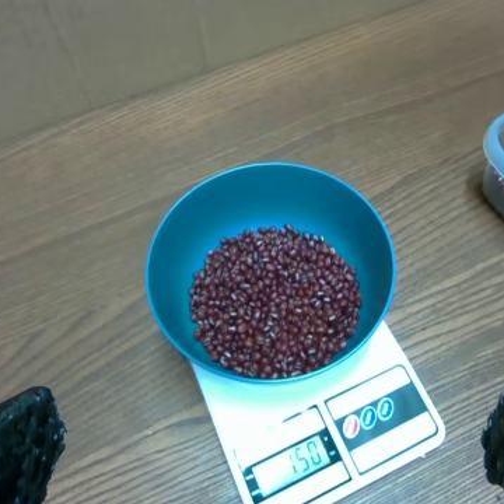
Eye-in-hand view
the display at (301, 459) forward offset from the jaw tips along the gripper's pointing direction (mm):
153
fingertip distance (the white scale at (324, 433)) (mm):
253
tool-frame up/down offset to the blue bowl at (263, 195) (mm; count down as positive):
48
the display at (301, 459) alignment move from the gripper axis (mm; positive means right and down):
14, 200
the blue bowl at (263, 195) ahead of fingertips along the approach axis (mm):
280
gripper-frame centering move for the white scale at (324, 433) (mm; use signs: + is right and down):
30, 189
